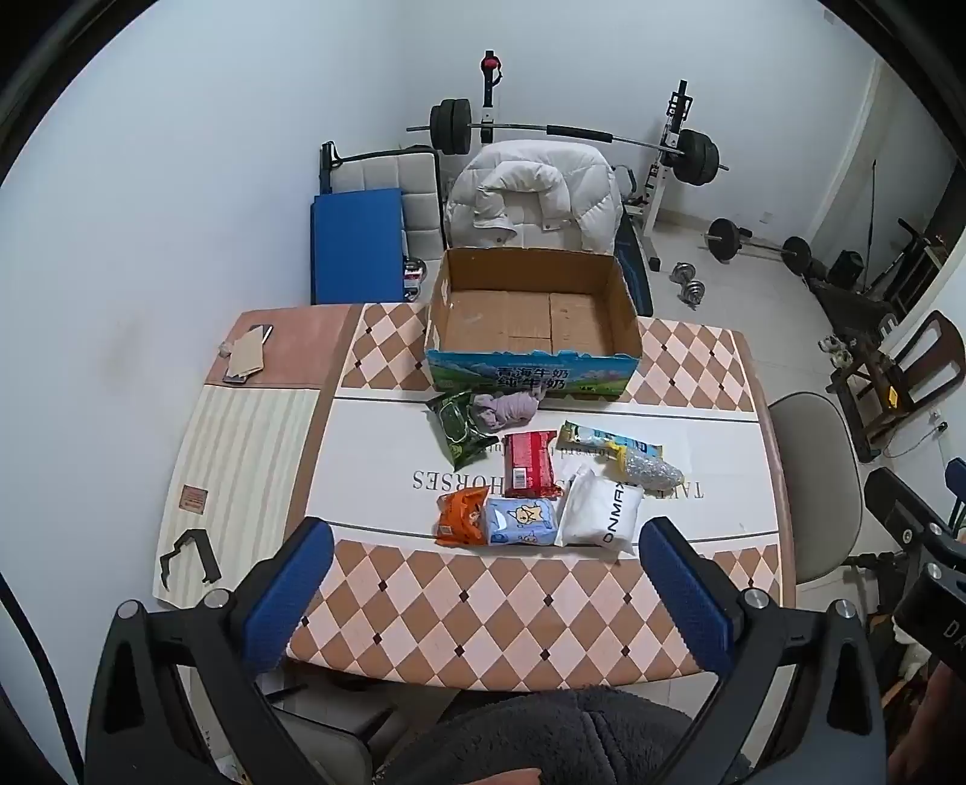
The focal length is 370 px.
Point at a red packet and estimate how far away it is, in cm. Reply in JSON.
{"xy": [530, 463], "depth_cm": 52.7}
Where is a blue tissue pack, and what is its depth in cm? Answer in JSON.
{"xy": [520, 520], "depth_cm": 47.8}
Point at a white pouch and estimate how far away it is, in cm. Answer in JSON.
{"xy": [600, 514], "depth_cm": 46.2}
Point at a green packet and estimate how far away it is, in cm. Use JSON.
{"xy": [458, 430], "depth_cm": 54.0}
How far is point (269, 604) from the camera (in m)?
0.07
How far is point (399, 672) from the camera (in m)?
0.41
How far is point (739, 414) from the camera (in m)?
0.59
